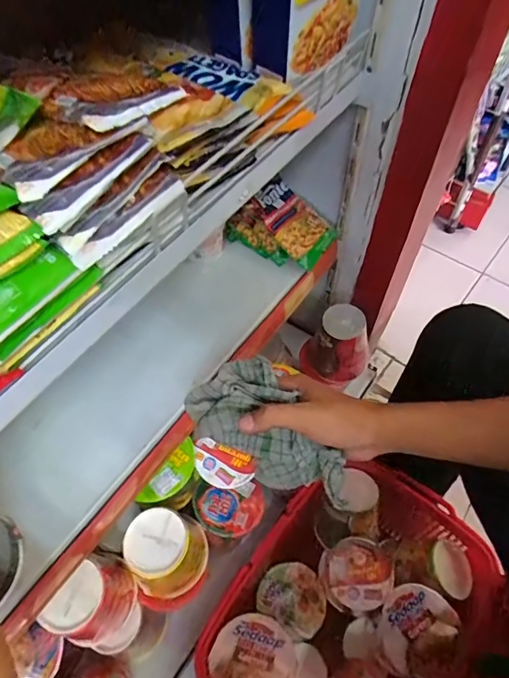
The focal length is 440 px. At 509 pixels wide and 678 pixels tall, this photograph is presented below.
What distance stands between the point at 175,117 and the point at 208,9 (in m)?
0.166

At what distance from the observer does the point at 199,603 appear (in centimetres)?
67.9

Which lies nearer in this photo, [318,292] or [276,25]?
[276,25]

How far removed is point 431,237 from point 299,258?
85.7 cm

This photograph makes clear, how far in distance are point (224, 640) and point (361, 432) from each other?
1.302 feet

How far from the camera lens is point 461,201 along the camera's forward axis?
1.230 m

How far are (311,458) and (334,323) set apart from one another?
0.329 meters

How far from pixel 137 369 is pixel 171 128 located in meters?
0.322

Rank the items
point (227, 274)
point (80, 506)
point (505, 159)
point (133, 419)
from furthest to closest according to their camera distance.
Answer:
1. point (505, 159)
2. point (227, 274)
3. point (133, 419)
4. point (80, 506)

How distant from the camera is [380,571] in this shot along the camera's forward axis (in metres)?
0.630

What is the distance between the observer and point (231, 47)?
435mm

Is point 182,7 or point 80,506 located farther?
point 80,506

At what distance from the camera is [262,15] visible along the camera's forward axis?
39.4cm

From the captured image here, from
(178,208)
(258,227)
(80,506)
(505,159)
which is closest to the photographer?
(178,208)

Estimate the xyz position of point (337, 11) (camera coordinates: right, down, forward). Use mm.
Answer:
(78, -310, 416)

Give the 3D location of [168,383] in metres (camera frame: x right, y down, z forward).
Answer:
(-0.112, 0.057, 0.571)

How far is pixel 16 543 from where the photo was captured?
1.510 feet

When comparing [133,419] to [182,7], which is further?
[133,419]

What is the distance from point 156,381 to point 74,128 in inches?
13.28

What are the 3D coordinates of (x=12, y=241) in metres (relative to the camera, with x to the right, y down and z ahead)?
(-0.148, -0.060, 0.270)

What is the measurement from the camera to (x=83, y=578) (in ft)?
1.663

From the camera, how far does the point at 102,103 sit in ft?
0.971

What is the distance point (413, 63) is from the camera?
442 mm
